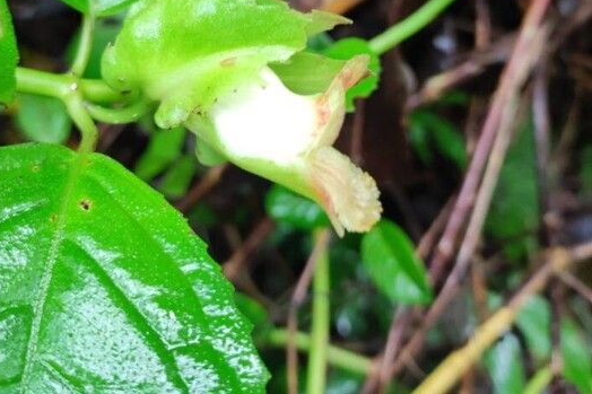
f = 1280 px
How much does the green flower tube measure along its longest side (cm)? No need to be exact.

4

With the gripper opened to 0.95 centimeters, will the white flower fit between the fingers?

No

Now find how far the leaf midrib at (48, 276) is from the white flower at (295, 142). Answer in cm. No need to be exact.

4

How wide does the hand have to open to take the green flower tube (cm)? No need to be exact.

2

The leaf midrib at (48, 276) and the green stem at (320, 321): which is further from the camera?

green stem

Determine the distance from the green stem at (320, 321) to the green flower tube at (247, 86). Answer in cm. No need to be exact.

10

